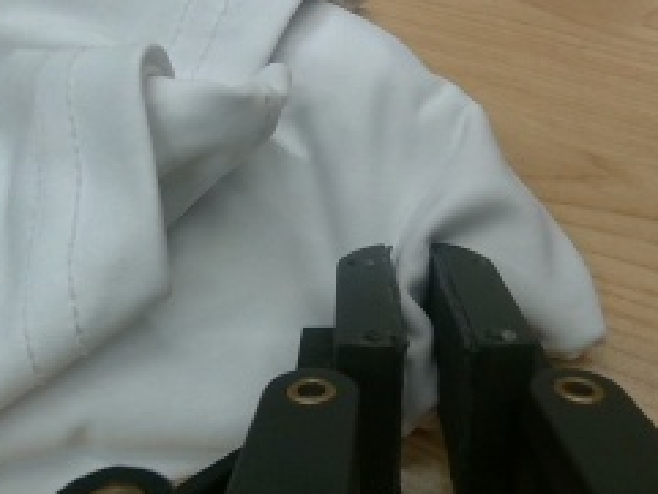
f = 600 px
Straight-line distance, point [577, 206] to the white cloth located at [124, 233]: 9.6cm.
Measured point to point, point [640, 17] and point [307, 184] are 11.3cm apart.
In camera coordinates, point [541, 391] has a depth of 6.8cm.
